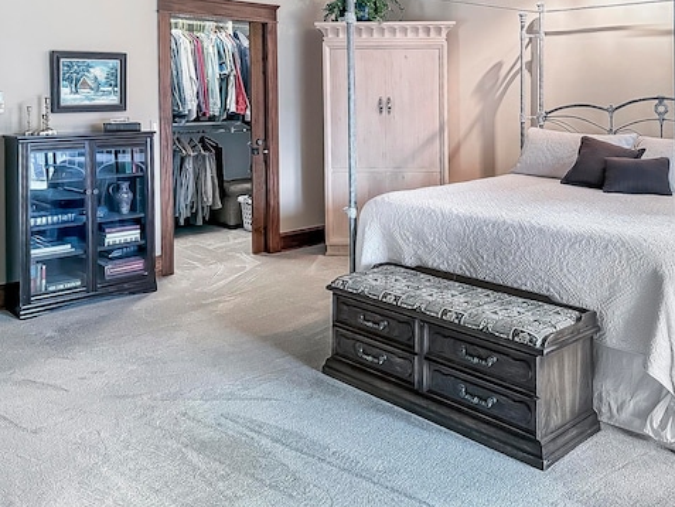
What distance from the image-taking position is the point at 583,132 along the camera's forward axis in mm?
5722

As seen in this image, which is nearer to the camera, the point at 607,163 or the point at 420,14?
the point at 607,163

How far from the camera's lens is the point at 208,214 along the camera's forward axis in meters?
7.96

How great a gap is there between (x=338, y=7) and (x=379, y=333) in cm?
375

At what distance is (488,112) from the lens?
251 inches

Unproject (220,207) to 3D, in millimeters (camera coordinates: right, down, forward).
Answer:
(-1224, -482, 7851)

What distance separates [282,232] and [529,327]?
4.15 metres

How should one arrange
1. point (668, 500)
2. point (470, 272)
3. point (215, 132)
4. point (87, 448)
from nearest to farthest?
point (668, 500), point (87, 448), point (470, 272), point (215, 132)

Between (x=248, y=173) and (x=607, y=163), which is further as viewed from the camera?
(x=248, y=173)

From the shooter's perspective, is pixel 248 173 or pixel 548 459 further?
pixel 248 173

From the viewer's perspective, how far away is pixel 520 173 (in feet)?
17.4

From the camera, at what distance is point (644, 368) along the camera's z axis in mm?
2900

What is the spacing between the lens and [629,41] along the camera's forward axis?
5.38 m

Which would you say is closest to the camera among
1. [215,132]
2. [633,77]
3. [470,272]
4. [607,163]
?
[470,272]

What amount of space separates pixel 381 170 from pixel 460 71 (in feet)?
3.74

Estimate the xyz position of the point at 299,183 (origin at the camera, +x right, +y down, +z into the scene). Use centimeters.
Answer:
(-35, -64, 685)

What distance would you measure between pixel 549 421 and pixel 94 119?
3877 mm

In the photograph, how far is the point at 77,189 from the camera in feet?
16.4

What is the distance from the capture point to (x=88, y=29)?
5.21m

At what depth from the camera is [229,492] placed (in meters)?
2.59

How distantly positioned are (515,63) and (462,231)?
300 centimetres

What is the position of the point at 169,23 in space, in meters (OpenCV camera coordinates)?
(-1.27, -1.74, 5.64)

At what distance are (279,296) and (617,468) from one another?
9.42ft
